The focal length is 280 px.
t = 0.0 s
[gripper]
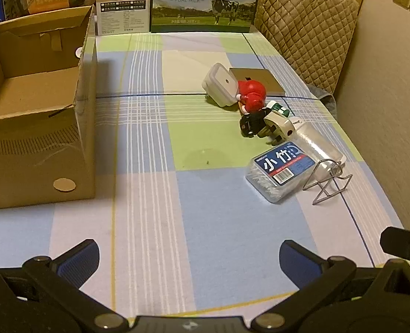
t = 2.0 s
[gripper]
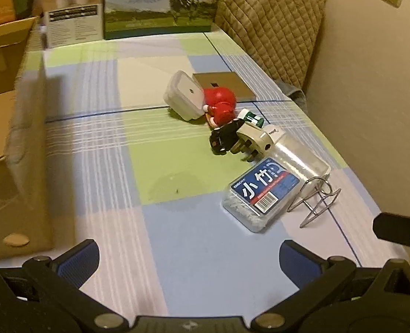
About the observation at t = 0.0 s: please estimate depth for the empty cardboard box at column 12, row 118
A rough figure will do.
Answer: ~7 inches
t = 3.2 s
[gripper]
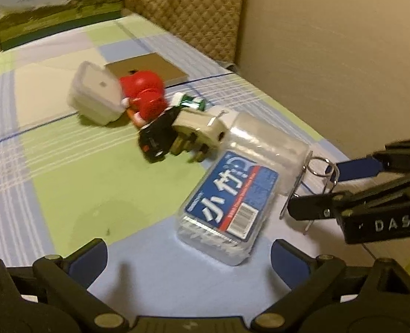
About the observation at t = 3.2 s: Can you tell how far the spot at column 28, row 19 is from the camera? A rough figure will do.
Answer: ~15 inches
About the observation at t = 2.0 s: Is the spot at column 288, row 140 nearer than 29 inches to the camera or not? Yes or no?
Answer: Yes
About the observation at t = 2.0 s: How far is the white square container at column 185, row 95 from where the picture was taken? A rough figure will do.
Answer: ~15 inches
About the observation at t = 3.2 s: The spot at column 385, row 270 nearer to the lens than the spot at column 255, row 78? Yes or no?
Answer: Yes
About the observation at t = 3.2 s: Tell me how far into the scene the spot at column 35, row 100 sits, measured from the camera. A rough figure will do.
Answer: ~12 inches
